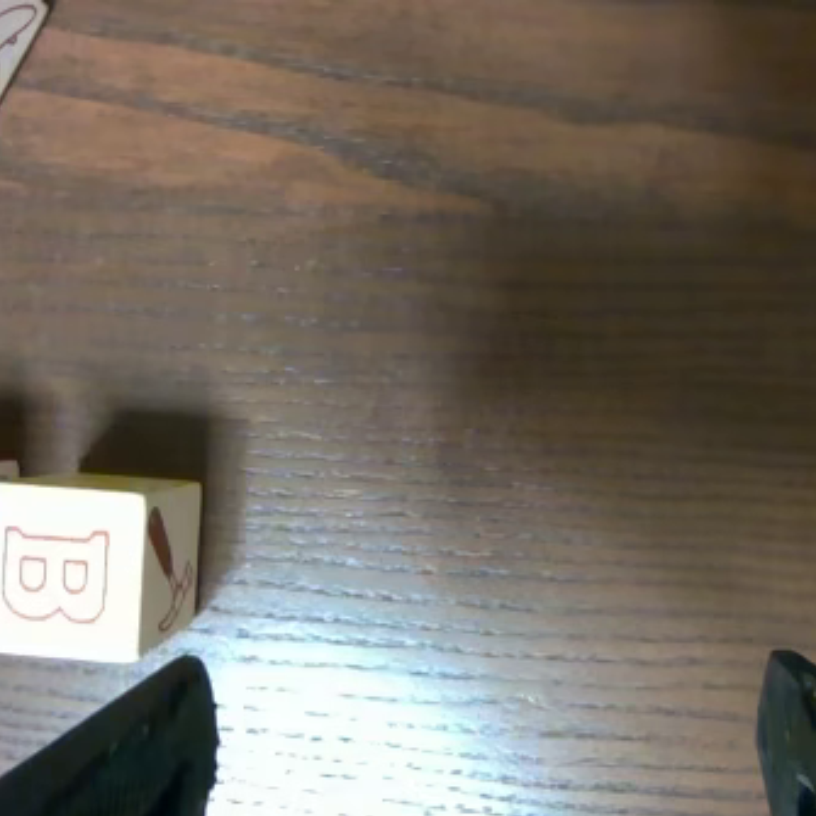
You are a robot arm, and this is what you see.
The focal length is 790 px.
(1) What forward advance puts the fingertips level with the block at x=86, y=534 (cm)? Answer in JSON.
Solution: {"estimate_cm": 4.6}
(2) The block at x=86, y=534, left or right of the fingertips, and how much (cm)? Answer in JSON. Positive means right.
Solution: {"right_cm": -6.8}
